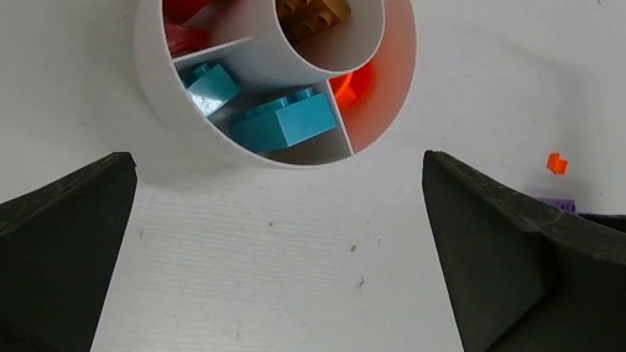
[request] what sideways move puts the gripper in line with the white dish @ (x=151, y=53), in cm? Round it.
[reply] Just about 6 centimeters left.
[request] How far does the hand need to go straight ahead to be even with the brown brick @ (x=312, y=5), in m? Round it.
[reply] Roughly 0.12 meters.
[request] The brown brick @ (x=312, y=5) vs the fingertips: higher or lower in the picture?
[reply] In the picture, the brown brick @ (x=312, y=5) appears higher than the fingertips.
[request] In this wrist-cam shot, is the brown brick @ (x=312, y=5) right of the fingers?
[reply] Yep.
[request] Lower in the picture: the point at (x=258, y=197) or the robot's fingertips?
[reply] In the picture, the point at (x=258, y=197) appears lower than the robot's fingertips.
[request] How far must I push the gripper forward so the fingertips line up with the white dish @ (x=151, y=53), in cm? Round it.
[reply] Estimated 9 centimeters.
